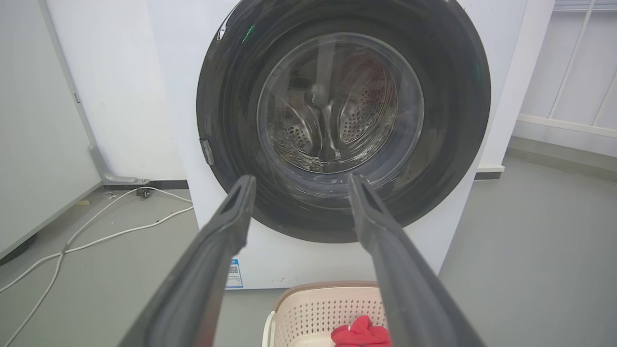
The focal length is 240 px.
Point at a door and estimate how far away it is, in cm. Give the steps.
Location: (449, 97)
Opposite edges: (197, 121), (487, 121)
Size in pixels = 487 - 197 = 290 px
True size ~ 49.4 cm
Depth = focal length * true size / size in pixels = 240 * 49.4 / 290 = 40.9 cm
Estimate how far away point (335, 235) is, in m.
0.51
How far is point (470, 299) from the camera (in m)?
0.64
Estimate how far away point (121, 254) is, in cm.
79.9
